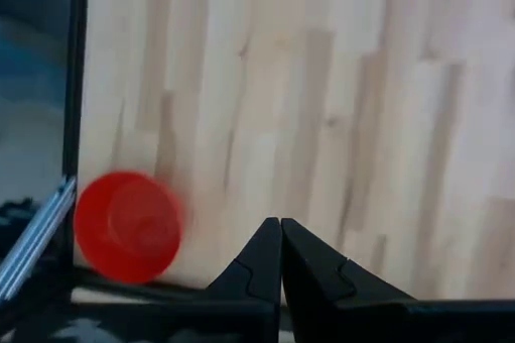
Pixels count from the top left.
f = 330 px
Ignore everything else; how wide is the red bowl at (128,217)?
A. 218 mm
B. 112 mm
B.
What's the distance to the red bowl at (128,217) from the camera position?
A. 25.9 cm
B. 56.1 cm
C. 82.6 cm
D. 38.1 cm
D.
